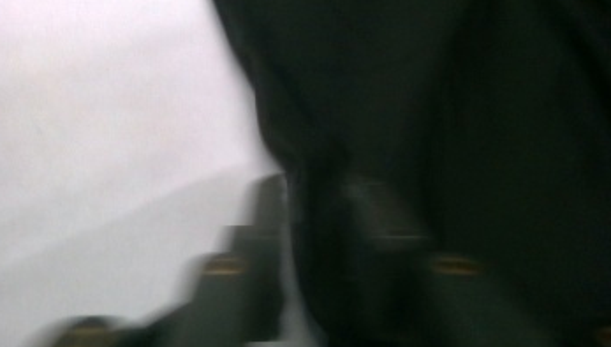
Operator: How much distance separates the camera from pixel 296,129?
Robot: 4.5 in
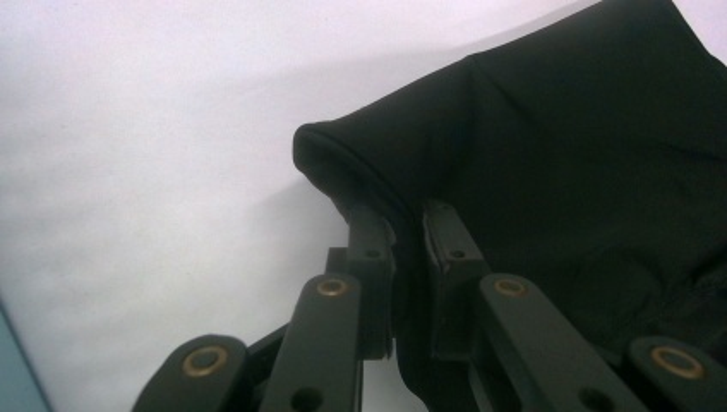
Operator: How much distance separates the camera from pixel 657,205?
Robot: 7.0 in
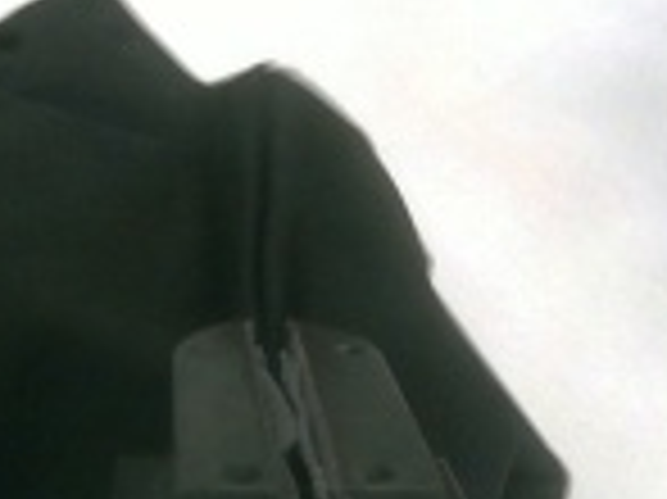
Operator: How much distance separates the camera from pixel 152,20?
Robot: 12.2 in
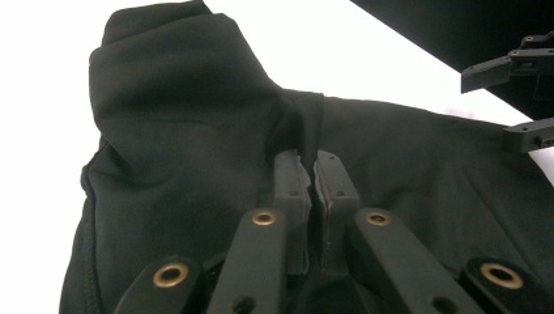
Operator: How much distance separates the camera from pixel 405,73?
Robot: 13.3 in
